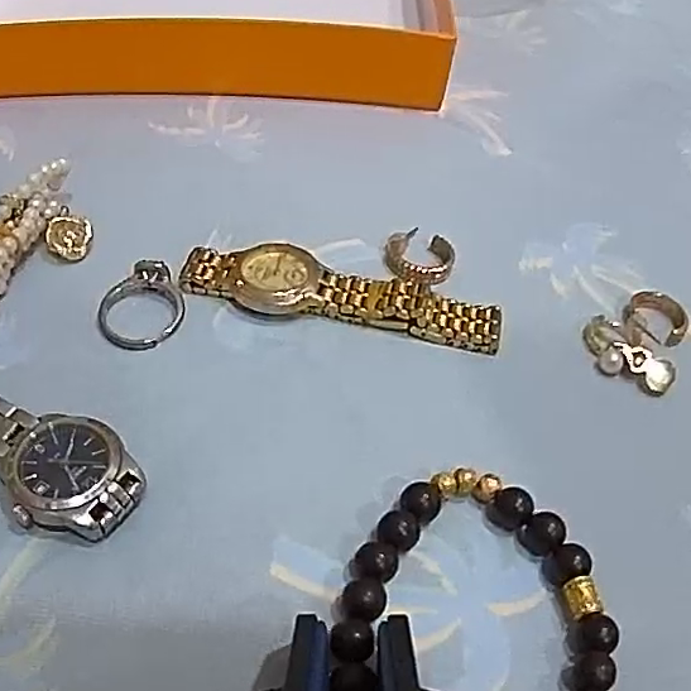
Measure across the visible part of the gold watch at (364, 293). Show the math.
Physical span ~ 7.7 cm
Edge pixels: (185, 263), (500, 317)
Span in pixels = sqrt((500 - 185)**2 + (317 - 263)**2) = 320 px
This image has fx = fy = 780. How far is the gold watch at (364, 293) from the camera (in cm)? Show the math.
Distance = focal length * physical span / span in pixels = 780 * 7.7 / 320 = 18.8 cm
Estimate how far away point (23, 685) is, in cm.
12.0
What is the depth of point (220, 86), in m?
0.245
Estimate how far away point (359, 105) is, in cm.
25.2
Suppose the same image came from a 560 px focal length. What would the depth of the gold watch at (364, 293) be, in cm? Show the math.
Distance = focal length * physical span / span in pixels = 560 * 7.7 / 320 = 13.5 cm
